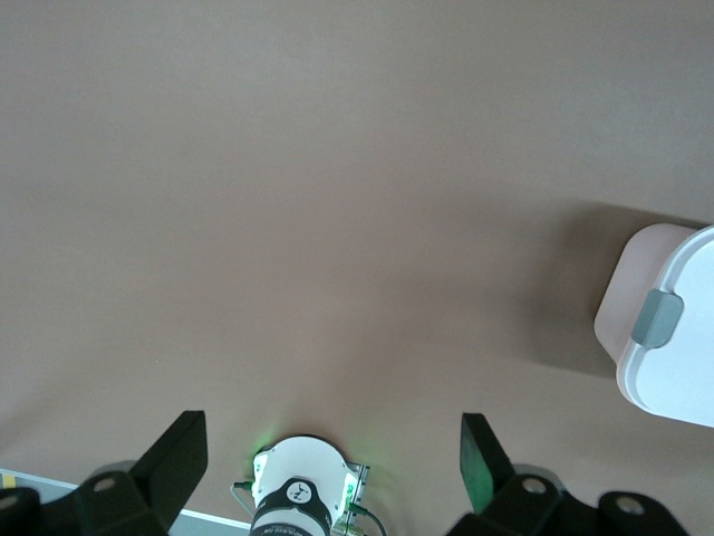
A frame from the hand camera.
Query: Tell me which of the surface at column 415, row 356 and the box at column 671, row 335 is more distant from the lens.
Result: the surface at column 415, row 356
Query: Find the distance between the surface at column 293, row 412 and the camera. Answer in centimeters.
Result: approx. 73.3 cm
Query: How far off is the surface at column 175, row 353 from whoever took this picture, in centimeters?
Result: approx. 71.1 cm
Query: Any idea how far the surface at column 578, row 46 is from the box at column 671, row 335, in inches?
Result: approx. 14.3 in
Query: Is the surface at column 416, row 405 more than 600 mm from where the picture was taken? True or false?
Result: true
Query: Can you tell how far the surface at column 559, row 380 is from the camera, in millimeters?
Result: approx. 680 mm
